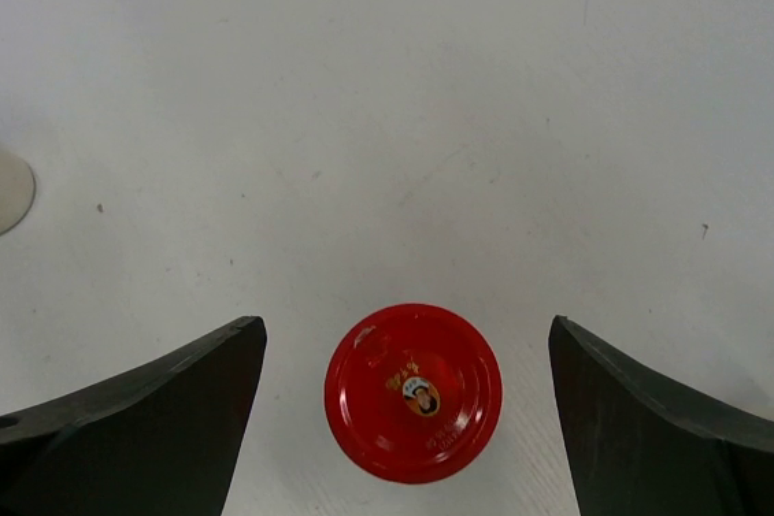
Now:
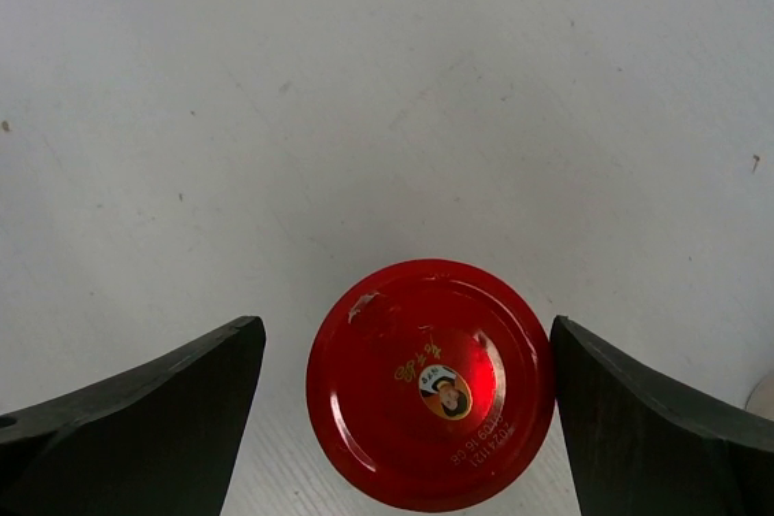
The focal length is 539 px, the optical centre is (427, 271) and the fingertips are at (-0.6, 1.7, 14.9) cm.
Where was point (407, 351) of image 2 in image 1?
[394, 367]
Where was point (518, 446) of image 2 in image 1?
[474, 436]
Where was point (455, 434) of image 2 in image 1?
[428, 426]
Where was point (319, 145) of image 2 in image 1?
[342, 221]
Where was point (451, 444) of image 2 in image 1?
[425, 433]
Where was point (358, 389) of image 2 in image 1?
[358, 394]
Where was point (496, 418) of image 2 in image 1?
[458, 415]
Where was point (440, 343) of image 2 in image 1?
[418, 362]
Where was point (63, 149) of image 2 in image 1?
[142, 225]
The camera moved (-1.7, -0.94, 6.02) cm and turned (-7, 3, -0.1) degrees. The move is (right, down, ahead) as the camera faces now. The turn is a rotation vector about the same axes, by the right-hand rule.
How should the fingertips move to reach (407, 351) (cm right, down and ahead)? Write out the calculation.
In image 1: (394, 367)
Lens distortion: small
Corrected for the turn = (394, 367) rotated by (7, -3, 0.1) degrees = (366, 300)
Disparity in y = 300 − 351 = -51 px
Pixels from centre = 300 − 271 = 29 px
Depth = (focal length × move down − pixels from centre × move ahead) ÷ disparity = (539 × (-0.94) − 29 × 6.02) ÷ (-51) = (-506.66 − 174.58) ÷ (-51) = -681.24 ÷ (-51) = 13.4 cm
Right of the camera = (x − centre x) × depth ÷ focal length = (407 − 427) × 13.4 ÷ 539 = -0.5 cm
Down from the camera = (y − centre y) × depth ÷ focal length = (351 − 271) × 13.4 ÷ 539 = 2.0 cm
Offset = (right, down, depth) − fingertips = (-0.5, 2.0, 13.4) − (-0.6, 1.7, 14.9) = (0.1, 0.3, -1.5) cm
Between the fingers? yes
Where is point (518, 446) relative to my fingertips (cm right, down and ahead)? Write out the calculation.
In image 1: (474, 436)
Lens distortion: small
Corrected for the turn = (474, 436) rotated by (7, -3, 0.1) degrees = (444, 366)
Disparity in y = 366 − 446 = -80 px
Pixels from centre = 366 − 271 = 95 px
Depth = (focal length × move down − pixels from centre × move ahead) ÷ disparity = (539 × (-0.94) − 95 × 6.02) ÷ (-80) = (-506.66 − 571.9) ÷ (-80) = -1078.56 ÷ (-80) = 13.5 cm
Right of the camera = (x − centre x) × depth ÷ focal length = (518 − 427) × 13.5 ÷ 539 = 2.3 cm
Down from the camera = (y − centre y) × depth ÷ focal length = (446 − 271) × 13.5 ÷ 539 = 4.4 cm
Offset = (right, down, depth) − fingertips = (2.3, 4.4, 13.5) − (-0.6, 1.7, 14.9) = (2.9, 2.7, -1.4) cm
Between the fingers? maybe
